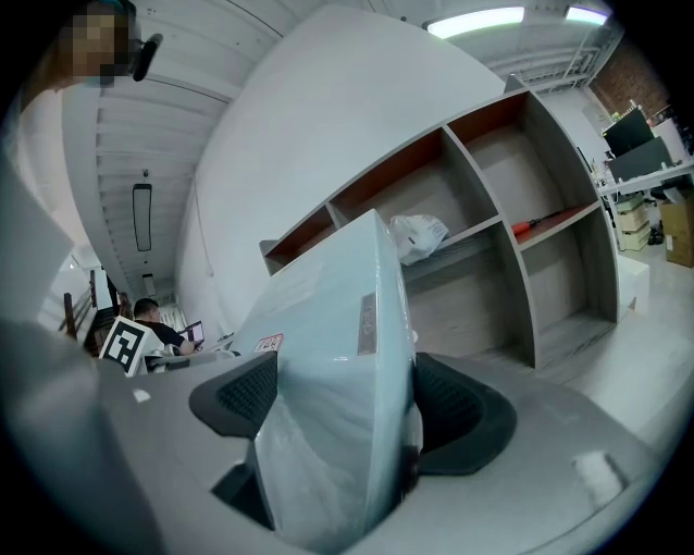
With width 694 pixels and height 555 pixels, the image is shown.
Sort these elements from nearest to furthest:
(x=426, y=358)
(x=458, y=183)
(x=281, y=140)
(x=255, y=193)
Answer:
(x=426, y=358)
(x=458, y=183)
(x=281, y=140)
(x=255, y=193)

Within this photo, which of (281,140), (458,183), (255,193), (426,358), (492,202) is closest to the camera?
(426,358)

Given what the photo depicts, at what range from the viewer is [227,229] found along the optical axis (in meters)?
0.918

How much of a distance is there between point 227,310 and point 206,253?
0.568 meters

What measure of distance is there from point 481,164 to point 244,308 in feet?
4.320

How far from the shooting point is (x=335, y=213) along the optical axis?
37.7cm

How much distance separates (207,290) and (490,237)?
1.997 metres

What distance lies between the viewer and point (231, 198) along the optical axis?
851 mm

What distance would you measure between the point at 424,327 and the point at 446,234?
27.8cm

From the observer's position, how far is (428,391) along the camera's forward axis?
0.069 metres

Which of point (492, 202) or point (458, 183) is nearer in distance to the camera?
point (492, 202)

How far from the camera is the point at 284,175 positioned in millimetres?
607

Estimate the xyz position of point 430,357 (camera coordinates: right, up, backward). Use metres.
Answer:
(0.042, -0.041, -0.074)

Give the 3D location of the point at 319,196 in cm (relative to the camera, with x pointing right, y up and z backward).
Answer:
(-9.9, 28.9, -54.6)

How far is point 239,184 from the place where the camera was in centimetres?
78.3

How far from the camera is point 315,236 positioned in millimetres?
575

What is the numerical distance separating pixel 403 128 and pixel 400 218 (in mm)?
343

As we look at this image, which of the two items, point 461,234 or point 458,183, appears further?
point 458,183

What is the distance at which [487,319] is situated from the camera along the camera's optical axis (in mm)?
357

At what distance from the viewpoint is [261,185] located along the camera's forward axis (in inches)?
27.16

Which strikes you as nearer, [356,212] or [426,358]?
[426,358]

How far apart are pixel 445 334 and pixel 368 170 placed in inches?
18.65

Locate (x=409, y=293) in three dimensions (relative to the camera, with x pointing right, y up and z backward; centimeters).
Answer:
(17.8, -4.5, -45.2)
